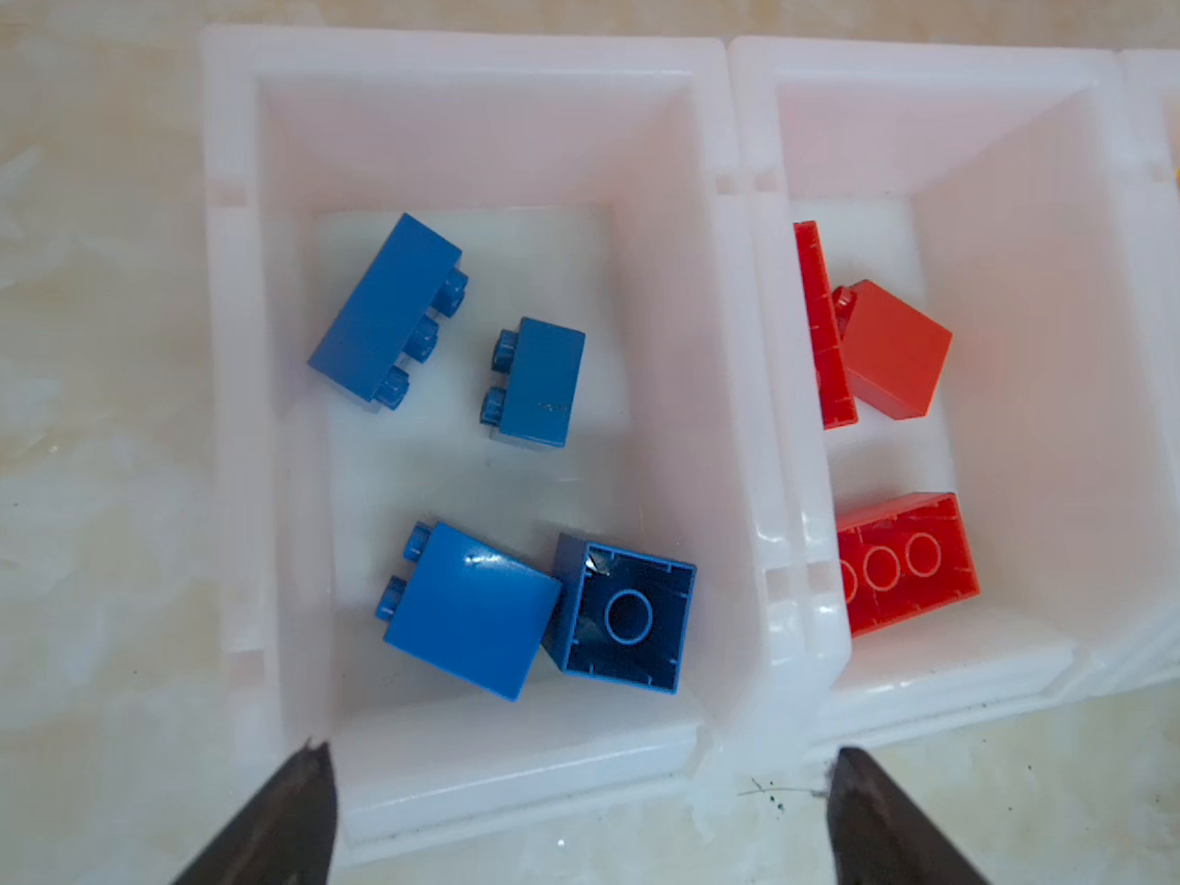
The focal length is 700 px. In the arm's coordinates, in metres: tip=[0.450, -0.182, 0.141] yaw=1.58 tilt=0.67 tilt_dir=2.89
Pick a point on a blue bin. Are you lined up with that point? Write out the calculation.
Blue bin: at (463, 60)
Spot straight below the gripper: (501, 649)
Offset right in the picture ≈ -0.016 m
Offset up in the picture ≈ 0.128 m
Picture right, in the arm's axes = (cos(yaw), sin(yaw)) = (cos(1.58), sin(1.58)) = (-0.009, 1.000)
Picture up, in the arm's axes = (-sin(yaw), cos(yaw)) = (-1.000, -0.009)
Move = offset right × picture right + offset up × picture up = -0.016 × (-0.009, 1.000) + 0.128 × (-1.000, -0.009) = (-0.128, -0.017) m
Goal = tip + move = (0.450, -0.182) + (-0.128, -0.017) = (0.322, -0.199) m
Distance to move = √((-0.128)² + (-0.017)²) = 0.129 m
Lined up (within 0.02 m)? 0.129 ≥ 0.02, so no
